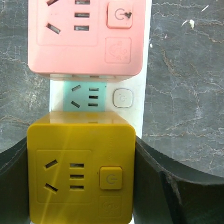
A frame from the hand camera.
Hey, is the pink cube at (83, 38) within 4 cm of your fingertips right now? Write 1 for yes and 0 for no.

0

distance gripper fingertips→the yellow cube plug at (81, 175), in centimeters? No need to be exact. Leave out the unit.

4

